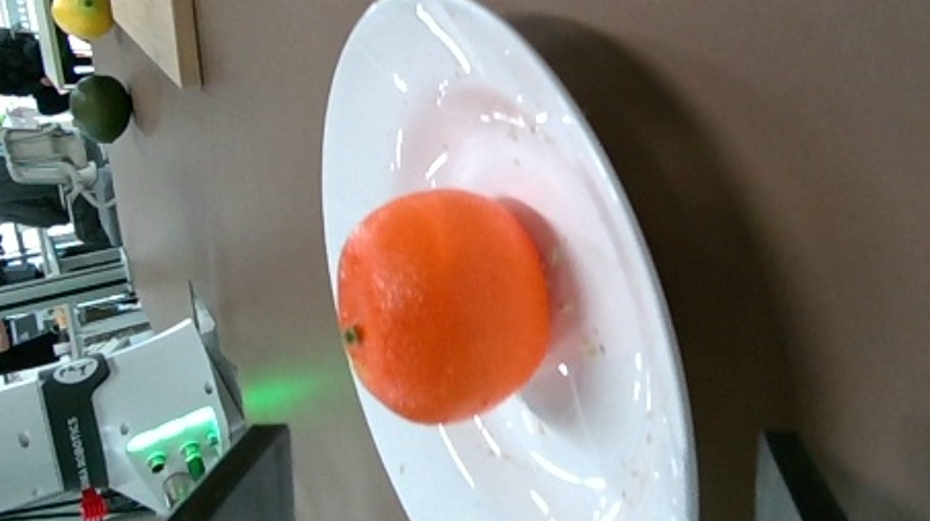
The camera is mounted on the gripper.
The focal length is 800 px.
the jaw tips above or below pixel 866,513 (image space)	Above
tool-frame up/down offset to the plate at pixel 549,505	Down 7.2cm
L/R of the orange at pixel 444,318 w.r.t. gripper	Left
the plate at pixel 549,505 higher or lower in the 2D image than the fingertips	Lower
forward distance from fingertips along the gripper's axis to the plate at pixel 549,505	10.1cm
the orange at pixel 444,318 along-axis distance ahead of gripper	6.6cm
